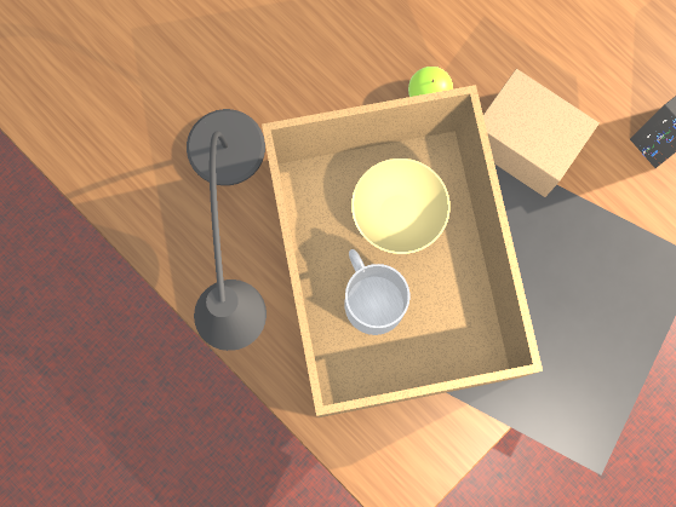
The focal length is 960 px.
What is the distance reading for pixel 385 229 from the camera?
4.734 ft

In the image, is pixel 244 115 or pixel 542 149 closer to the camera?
pixel 542 149

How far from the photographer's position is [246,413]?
6.593 ft

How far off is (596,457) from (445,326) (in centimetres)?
29.0

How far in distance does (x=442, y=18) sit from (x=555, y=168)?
0.326m

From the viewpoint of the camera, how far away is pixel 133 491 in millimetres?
1979

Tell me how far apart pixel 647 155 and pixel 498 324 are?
352 mm

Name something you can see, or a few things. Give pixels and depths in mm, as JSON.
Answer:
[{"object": "mug", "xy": [376, 297], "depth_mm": 1424}, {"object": "bowl", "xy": [400, 206], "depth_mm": 1450}]

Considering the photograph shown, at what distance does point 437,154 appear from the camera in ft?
4.822

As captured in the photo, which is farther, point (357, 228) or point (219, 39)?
point (219, 39)

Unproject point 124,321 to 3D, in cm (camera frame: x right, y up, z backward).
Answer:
(-45.6, -14.5, -204.4)

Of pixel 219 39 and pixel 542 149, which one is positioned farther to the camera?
pixel 219 39

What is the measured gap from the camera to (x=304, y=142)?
1.385 meters

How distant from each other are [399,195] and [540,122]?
236 mm

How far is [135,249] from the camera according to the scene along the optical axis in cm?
144.4

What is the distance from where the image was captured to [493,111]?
1384 millimetres

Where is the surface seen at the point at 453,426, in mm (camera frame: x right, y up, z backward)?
(169, -253, -1397)

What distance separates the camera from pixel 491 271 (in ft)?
4.607
